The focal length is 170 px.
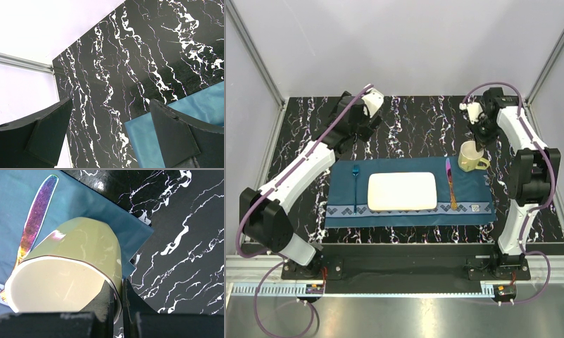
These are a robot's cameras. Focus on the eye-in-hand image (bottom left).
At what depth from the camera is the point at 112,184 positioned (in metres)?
0.199

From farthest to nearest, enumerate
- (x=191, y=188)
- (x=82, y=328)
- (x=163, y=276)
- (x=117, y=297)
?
(x=163, y=276), (x=191, y=188), (x=117, y=297), (x=82, y=328)

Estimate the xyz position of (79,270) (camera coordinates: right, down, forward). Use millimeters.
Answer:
(-34, 17, 177)

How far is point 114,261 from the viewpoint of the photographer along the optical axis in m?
0.134

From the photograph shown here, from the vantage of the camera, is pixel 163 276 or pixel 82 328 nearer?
pixel 82 328

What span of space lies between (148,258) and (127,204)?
0.278ft

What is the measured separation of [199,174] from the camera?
18.9cm

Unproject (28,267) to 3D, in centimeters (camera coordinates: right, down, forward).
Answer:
(-6.0, 1.0, 12.4)

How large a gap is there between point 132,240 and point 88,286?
9.2cm

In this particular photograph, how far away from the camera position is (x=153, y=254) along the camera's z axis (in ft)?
0.797

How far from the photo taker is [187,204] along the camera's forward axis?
20.6 centimetres

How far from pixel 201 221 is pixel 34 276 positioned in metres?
0.205

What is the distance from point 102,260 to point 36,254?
4.3 cm

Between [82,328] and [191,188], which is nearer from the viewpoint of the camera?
[82,328]

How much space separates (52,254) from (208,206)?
19.5 cm

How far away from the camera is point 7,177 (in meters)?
0.198

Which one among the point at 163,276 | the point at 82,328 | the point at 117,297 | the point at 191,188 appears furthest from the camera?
the point at 163,276

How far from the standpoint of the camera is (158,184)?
0.196 meters

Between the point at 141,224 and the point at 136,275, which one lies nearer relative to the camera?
the point at 141,224

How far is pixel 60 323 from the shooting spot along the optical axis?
0.033 metres

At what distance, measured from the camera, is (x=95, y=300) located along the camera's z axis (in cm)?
9.5

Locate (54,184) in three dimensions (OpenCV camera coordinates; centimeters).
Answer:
(-6.6, -7.9, 19.9)

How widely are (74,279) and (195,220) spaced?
168mm
